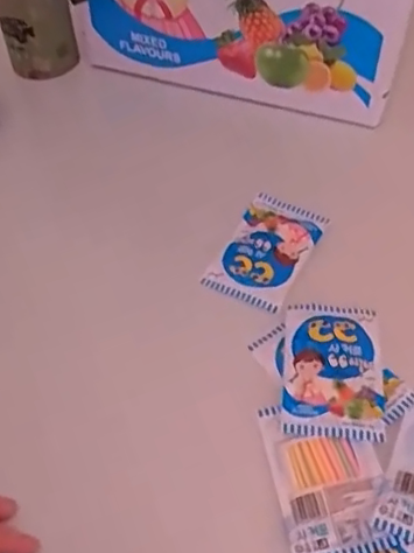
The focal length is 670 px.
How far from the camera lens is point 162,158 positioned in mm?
712

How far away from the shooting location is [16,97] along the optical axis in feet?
2.197

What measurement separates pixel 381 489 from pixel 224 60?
39.2 centimetres

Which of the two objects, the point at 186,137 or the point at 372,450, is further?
the point at 186,137

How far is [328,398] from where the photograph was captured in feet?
1.421

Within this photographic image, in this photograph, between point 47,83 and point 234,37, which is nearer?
point 234,37

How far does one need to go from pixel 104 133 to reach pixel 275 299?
31.5 centimetres

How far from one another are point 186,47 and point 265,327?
0.284 m

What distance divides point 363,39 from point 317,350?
269 millimetres

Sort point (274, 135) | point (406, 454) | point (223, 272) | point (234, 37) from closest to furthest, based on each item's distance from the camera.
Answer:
point (406, 454)
point (223, 272)
point (234, 37)
point (274, 135)

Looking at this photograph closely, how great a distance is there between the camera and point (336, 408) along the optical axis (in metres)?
0.429

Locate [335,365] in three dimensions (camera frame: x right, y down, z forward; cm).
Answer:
(8.6, 5.9, 44.6)

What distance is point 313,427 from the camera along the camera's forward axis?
16.70 inches

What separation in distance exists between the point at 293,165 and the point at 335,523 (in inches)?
15.22

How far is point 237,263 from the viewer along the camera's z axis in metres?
0.509

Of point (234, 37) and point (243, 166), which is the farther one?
point (243, 166)

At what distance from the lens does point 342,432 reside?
0.421m

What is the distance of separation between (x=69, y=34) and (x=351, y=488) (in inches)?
18.42

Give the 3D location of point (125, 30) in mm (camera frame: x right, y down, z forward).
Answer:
(-75, -227, 618)

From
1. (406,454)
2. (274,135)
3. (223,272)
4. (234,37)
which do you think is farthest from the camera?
(274,135)

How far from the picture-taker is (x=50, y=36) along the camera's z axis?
0.619 m

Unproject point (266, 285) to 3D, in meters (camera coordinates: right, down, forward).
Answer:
(0.044, 0.006, 0.498)

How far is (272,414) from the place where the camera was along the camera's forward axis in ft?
1.431
